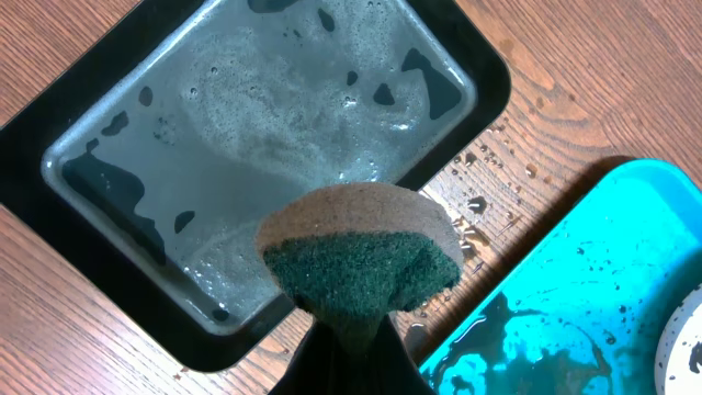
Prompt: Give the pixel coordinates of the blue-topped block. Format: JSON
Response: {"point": null}

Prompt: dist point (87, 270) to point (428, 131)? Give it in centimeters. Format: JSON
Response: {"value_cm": 23.1}

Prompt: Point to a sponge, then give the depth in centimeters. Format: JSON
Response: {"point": [362, 263], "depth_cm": 7.9}

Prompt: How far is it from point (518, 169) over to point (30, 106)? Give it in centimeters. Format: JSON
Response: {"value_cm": 30.9}

